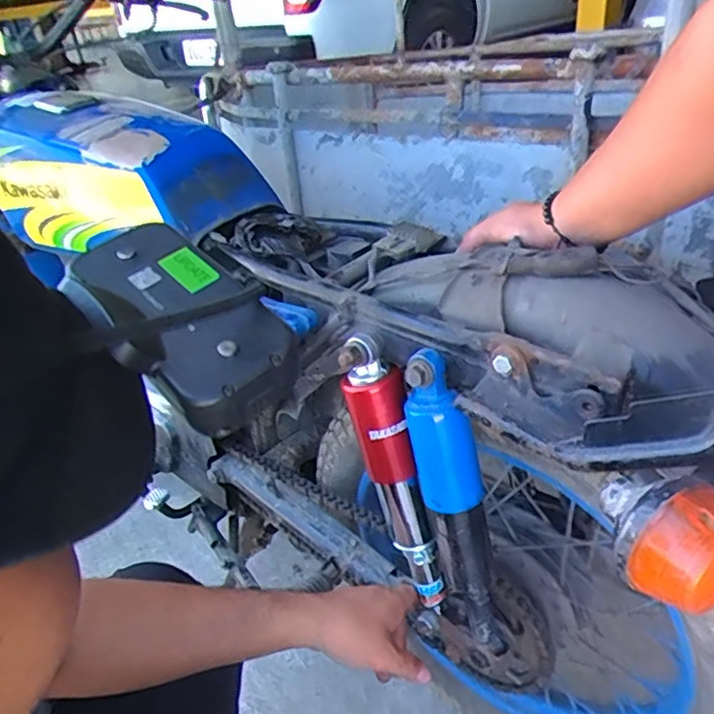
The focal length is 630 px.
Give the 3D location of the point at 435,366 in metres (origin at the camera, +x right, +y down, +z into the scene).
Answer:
(0.066, 0.008, 0.530)

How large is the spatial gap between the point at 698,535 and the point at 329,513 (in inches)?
20.63

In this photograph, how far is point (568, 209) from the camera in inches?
21.52

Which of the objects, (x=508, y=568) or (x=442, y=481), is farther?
(x=508, y=568)

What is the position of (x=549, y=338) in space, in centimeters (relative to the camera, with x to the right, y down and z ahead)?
(15.2, -1.5, 49.8)

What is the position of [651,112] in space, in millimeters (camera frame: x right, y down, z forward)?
(210, -174, 449)

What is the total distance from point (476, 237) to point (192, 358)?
459mm

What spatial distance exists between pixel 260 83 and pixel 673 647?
106.2cm

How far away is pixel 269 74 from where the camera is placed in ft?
3.549

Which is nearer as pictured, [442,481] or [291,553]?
[442,481]

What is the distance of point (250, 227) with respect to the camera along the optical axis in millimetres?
702

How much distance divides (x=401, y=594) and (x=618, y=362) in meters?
0.316

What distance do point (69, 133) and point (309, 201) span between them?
417 millimetres

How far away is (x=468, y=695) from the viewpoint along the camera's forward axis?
2.778 feet

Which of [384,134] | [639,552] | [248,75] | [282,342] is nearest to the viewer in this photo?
[282,342]

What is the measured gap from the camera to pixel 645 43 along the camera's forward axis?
1468mm

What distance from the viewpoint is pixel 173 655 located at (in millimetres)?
540

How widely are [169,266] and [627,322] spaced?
373 mm

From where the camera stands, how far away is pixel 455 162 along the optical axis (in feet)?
3.071

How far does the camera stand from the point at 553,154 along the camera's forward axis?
0.843 metres

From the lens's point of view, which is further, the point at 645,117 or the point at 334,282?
the point at 334,282

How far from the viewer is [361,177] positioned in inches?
41.58

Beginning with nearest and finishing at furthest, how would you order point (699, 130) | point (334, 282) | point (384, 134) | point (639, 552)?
point (639, 552) → point (699, 130) → point (334, 282) → point (384, 134)
